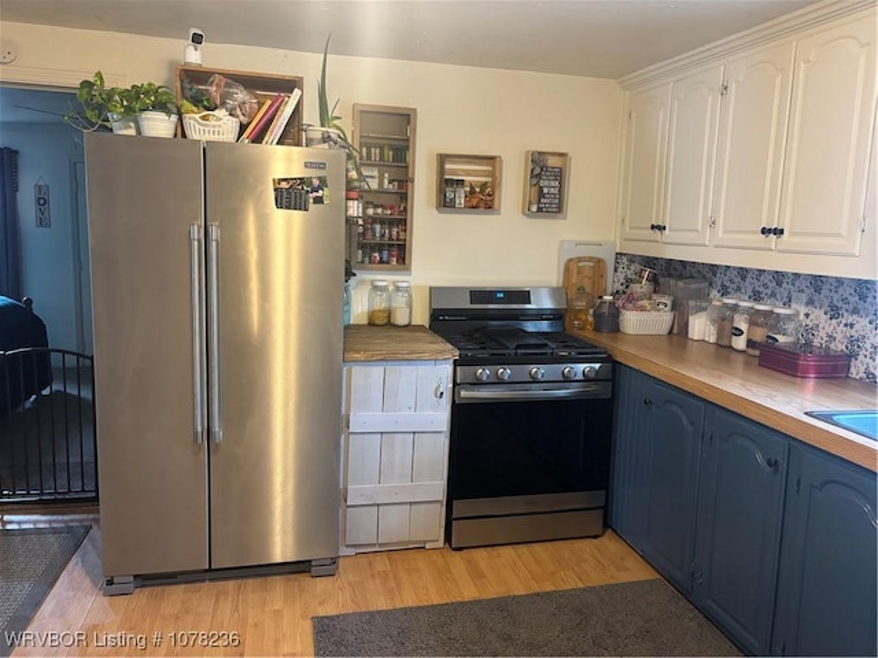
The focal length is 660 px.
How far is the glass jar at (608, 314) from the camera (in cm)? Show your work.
Edges: (606, 295), (606, 333)
Real size: about 18.7 cm
Size in the image = 333 - 295 = 38 px
Distance from the camera = focal length * real size / size in the image = 660 * 18.7 / 38 = 324.8 cm
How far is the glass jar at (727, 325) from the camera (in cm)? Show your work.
Edges: (730, 298), (721, 346)
Real size: about 22.3 cm
Size in the image = sqrt((730 - 721)^2 + (346 - 298)^2) = 49 px
Distance from the camera = focal length * real size / size in the image = 660 * 22.3 / 49 = 300.4 cm
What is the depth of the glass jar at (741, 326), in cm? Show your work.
Edges: (745, 301), (737, 350)
Real size: about 21.7 cm
Size in the image = sqrt((745 - 737)^2 + (350 - 301)^2) = 50 px
Distance from the camera = focal length * real size / size in the image = 660 * 21.7 / 50 = 286.4 cm
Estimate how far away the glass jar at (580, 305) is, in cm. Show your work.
Edges: (581, 285), (578, 330)
Real size: about 23.8 cm
Size in the image = sqrt((581 - 578)^2 + (330 - 285)^2) = 45 px
Distance from the camera = focal length * real size / size in the image = 660 * 23.8 / 45 = 349.1 cm
